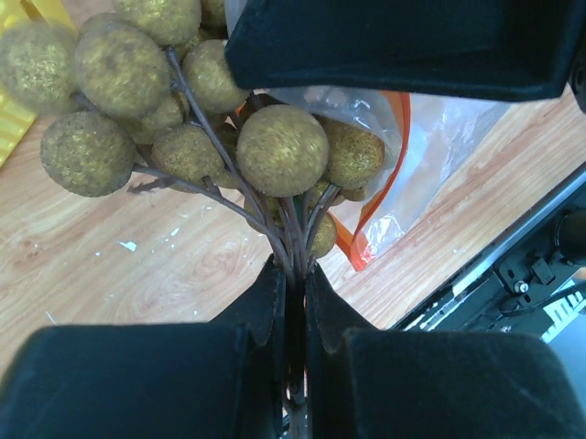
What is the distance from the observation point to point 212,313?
0.340 meters

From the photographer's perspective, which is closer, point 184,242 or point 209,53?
point 209,53

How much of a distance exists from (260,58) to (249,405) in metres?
0.080

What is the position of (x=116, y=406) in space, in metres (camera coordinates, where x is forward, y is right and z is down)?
(0.030, -0.015, 0.016)

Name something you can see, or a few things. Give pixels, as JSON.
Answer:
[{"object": "clear zip-top bag", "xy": [430, 147]}]

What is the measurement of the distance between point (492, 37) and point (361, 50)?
2.8 cm

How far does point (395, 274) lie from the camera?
372mm

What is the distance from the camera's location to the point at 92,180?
87 millimetres

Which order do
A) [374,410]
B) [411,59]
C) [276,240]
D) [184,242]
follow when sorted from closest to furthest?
[374,410] < [411,59] < [276,240] < [184,242]

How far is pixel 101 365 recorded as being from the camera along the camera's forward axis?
0.032 meters

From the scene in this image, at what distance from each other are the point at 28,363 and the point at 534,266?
0.454 meters

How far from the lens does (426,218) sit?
375 mm

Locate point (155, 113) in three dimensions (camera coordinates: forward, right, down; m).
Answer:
(0.096, -0.039, -0.030)

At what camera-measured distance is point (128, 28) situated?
0.084 m

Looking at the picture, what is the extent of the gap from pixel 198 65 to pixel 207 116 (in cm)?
1.6

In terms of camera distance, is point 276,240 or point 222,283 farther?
point 222,283

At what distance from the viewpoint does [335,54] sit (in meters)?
0.086

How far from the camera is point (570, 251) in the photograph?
1.230 feet
